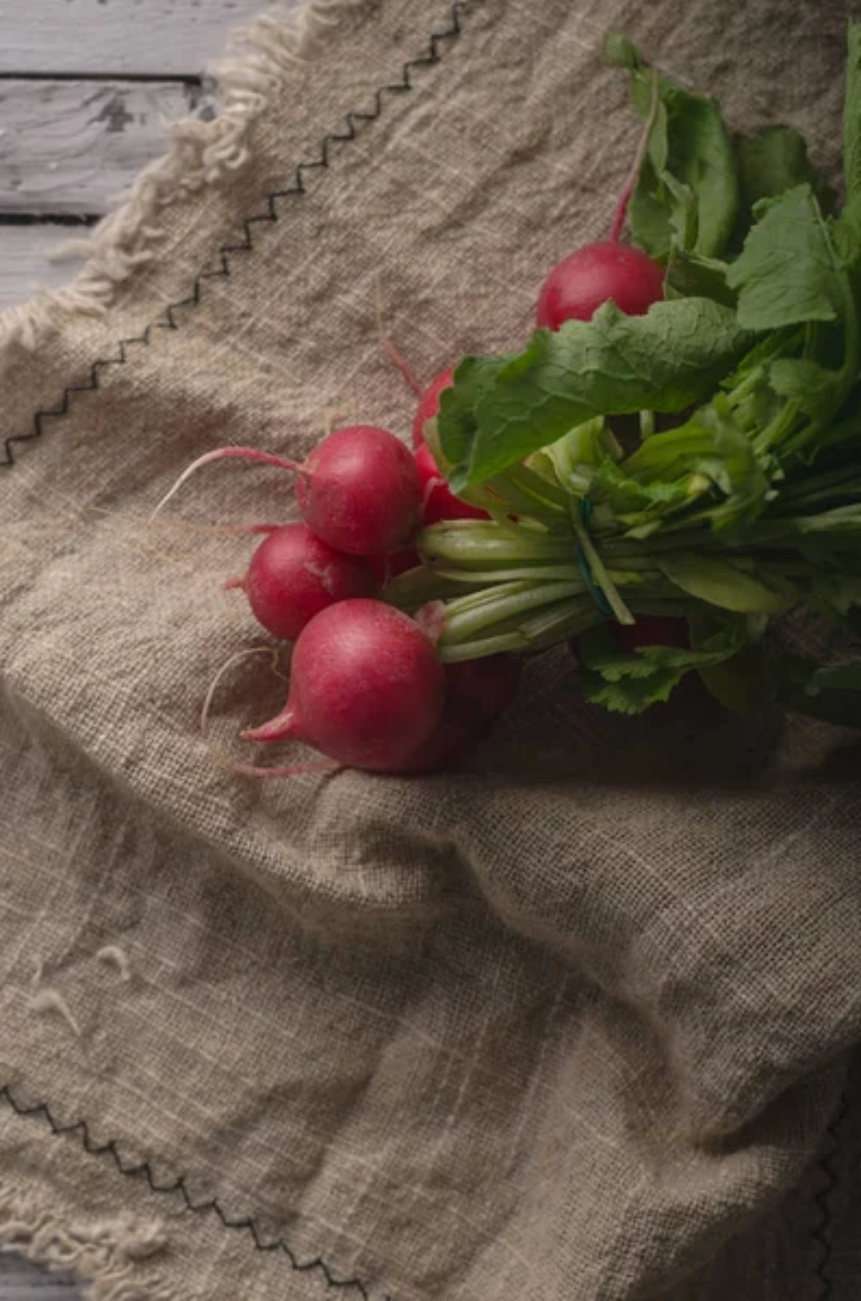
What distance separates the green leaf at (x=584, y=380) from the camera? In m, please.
0.43 meters
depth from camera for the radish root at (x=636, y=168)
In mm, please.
482 millimeters
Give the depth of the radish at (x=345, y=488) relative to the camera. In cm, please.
46 centimeters
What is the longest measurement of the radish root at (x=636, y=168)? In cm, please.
4 centimeters
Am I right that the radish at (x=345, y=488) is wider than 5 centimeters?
no
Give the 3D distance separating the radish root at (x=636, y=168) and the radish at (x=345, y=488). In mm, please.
93 millimeters
